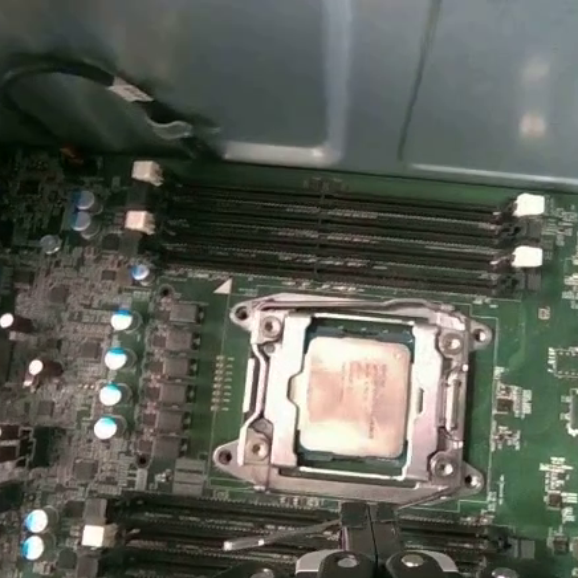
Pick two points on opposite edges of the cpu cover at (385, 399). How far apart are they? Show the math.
Real size ~ 8.3 cm
Opposite edges: (246, 383), (463, 409)
Size in pixels = sqrt((463 - 246)**2 + (409 - 383)**2) = 219 px
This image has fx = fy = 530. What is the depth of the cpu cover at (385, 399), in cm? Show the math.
Depth = focal length * real size / size in pixels = 530 * 8.3 / 219 = 20.1 cm
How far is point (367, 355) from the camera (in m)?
0.198
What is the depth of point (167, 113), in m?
0.193
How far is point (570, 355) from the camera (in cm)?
20.7
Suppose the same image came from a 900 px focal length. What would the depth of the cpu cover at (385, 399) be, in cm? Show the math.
Depth = focal length * real size / size in pixels = 900 * 8.3 / 219 = 34.1 cm
